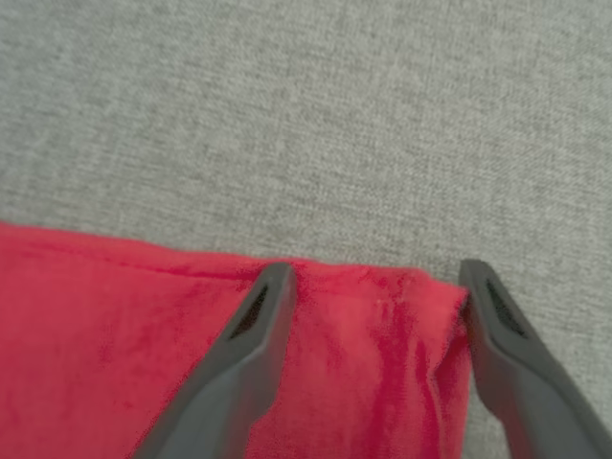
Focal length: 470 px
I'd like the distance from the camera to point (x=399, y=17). I'd estimate 0.127 meters.
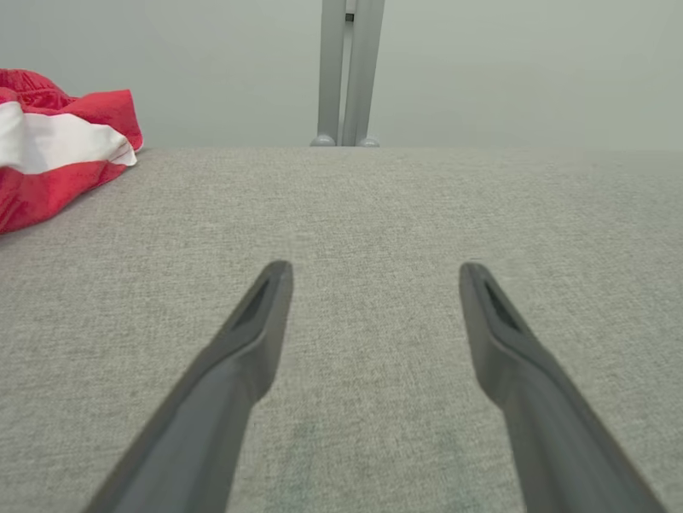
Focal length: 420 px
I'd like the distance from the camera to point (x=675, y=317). I'd estimate 0.196 meters.
